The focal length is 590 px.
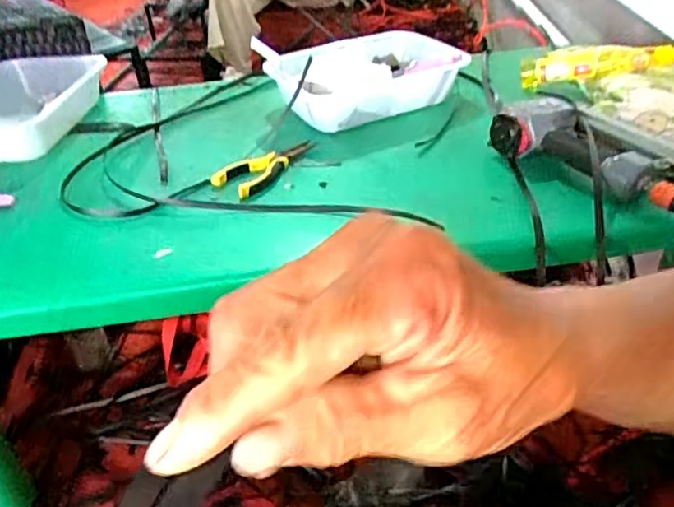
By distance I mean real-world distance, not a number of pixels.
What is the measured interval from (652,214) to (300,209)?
0.386 meters

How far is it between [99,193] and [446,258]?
0.679 m

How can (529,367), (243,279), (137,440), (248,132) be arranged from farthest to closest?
(137,440), (248,132), (243,279), (529,367)

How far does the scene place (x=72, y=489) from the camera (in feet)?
3.137

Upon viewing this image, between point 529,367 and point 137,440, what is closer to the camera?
point 529,367

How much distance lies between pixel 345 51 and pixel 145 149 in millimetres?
324

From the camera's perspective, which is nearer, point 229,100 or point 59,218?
point 59,218

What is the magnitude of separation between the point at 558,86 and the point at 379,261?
0.844m

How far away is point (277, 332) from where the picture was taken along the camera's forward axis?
14.3 cm

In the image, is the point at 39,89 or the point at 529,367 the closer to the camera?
the point at 529,367

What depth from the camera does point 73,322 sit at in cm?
60.9

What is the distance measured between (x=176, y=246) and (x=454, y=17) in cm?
207.7

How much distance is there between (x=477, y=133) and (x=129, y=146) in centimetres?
49.8

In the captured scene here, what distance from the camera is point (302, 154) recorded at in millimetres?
793

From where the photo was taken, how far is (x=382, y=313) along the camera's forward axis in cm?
14.2

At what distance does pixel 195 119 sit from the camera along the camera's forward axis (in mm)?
906

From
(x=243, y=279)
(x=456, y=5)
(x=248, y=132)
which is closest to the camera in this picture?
(x=243, y=279)

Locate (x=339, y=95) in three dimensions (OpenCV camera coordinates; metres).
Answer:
(0.004, -0.224, 0.832)

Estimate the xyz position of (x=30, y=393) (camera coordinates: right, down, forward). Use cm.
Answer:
(-60.9, 27.8, 116.2)

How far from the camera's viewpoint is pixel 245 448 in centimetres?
14.5

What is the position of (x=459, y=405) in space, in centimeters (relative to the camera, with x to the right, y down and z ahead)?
(3.0, 3.8, 15.0)

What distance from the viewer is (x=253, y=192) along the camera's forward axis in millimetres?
738

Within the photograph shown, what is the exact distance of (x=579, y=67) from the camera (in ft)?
2.904
